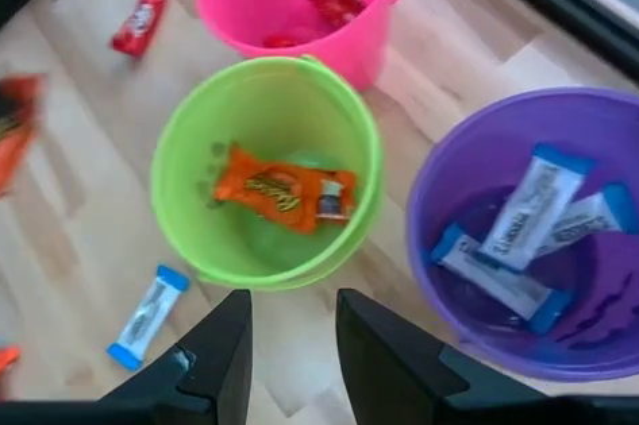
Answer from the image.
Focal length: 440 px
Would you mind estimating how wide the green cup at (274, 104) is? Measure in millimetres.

147 mm, roughly.

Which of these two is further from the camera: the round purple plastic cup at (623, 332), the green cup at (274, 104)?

The green cup sits farther back.

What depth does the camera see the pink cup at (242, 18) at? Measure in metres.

0.368 m.

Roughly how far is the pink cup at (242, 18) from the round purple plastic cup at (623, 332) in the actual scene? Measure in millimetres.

Close to 344 mm.

